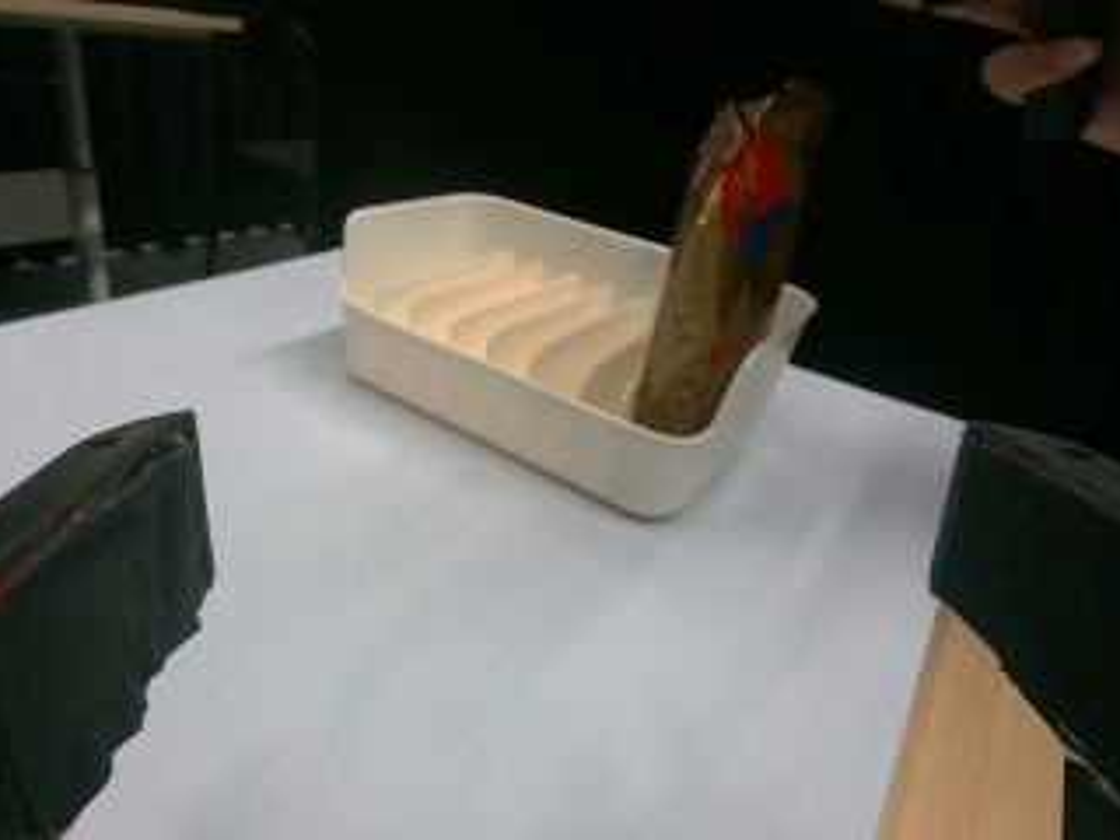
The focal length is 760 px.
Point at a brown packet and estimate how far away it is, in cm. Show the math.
Position in the image: (729, 253)
Opposite edges: (674, 242), (786, 273)
Apparent size = √((786 − 674)² + (273 − 242)²) = 116 px
Real size ≈ 5.2 cm
Depth = focal length × real size ÷ apparent size = 760 × 5.2 ÷ 116 = 34.1 cm
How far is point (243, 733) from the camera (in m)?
0.231
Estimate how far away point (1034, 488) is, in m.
0.076
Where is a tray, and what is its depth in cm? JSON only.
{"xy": [460, 376], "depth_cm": 38.1}
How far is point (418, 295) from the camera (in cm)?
41.6
